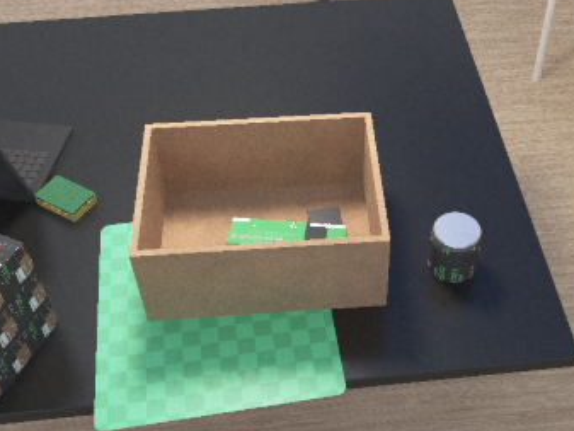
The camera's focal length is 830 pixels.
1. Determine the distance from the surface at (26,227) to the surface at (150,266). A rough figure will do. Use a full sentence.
The surface at (26,227) and the surface at (150,266) sit about 0.4 m from each other.
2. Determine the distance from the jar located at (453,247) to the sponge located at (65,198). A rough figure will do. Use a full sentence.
The jar located at (453,247) and the sponge located at (65,198) sit about 0.7 m from each other.
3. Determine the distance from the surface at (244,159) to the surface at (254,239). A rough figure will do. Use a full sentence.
The surface at (244,159) and the surface at (254,239) sit about 0.2 m from each other.
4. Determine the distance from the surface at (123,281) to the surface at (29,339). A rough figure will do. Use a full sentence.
The surface at (123,281) and the surface at (29,339) sit about 0.2 m from each other.
